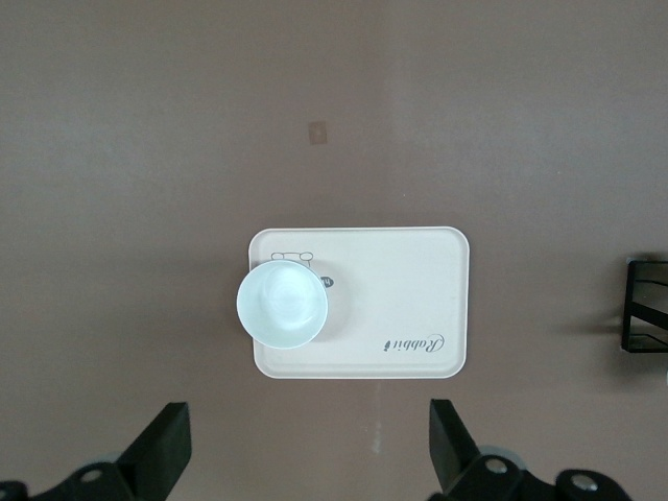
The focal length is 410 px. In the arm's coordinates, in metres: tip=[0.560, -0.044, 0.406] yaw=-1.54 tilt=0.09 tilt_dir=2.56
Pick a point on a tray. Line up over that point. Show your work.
Tray: pixel (395, 282)
Spot straight below the gripper: (345, 252)
Gap right in the image ≈ 0.070 m
Gap up in the image ≈ -0.044 m
Image right, in the arm's axes = (cos(yaw), sin(yaw)) = (cos(-1.54), sin(-1.54)) = (0.031, -1.000)
Image up, in the arm's axes = (-sin(yaw), cos(yaw)) = (1.000, 0.031)
Move = gap right × image right + gap up × image up = 0.070 × (0.031, -1.000) + (-0.044) × (1.000, 0.031) = (-0.042, -0.071) m
New position = tip + move = (0.560, -0.044) + (-0.042, -0.071) = (0.518, -0.115) m
Length of the move = √((-0.042)² + (-0.071)²) = 0.082 m
Lined up before the move (within 0.02 m)? 0.082 ≥ 0.02, so no
